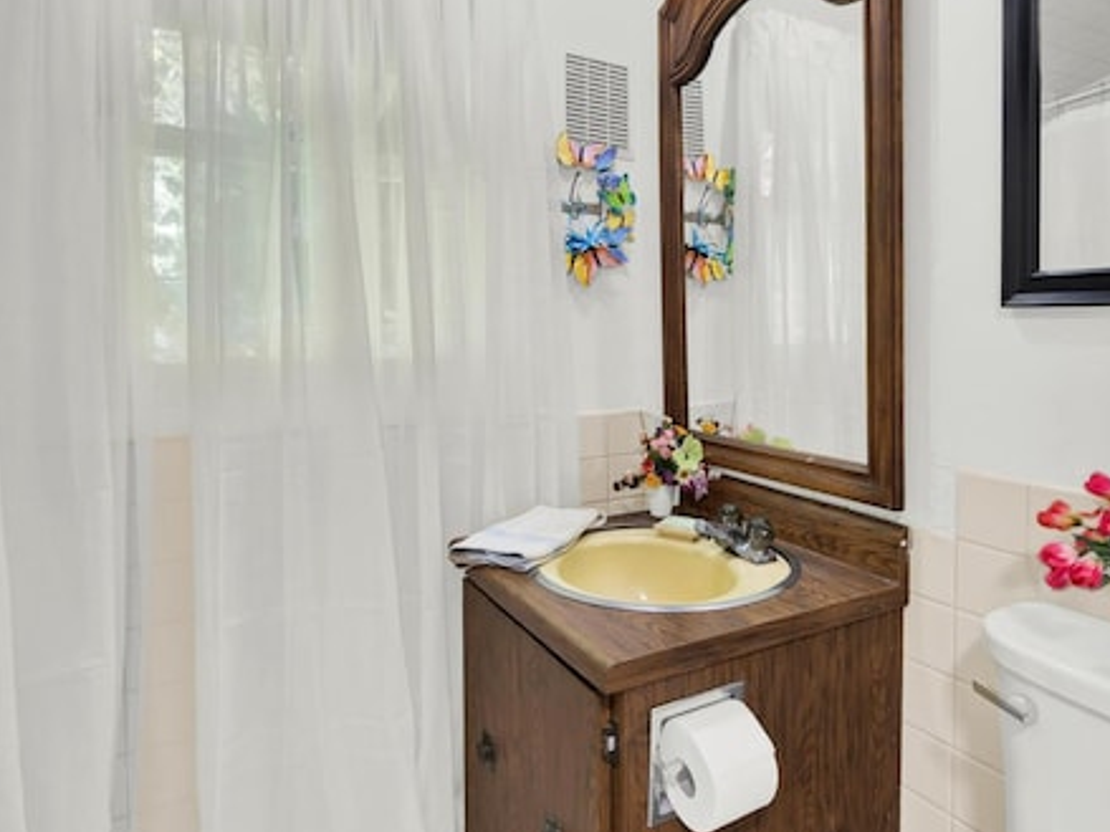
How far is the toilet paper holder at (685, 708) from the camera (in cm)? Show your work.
Edge pixels: (734, 682), (651, 826)
True size ~ 24.0 cm
Size in pixels = sqrt((734 - 651)**2 + (826 - 682)**2) = 166 px
Focal length ~ 670 px
Depth = focal length * true size / size in pixels = 670 * 24.0 / 166 = 96.9 cm
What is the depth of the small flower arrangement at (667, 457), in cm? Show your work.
Edge pixels: (612, 483), (708, 483)
True size ~ 22.9 cm
Size in pixels = 708 - 612 = 96 px
Depth = focal length * true size / size in pixels = 670 * 22.9 / 96 = 159.8 cm
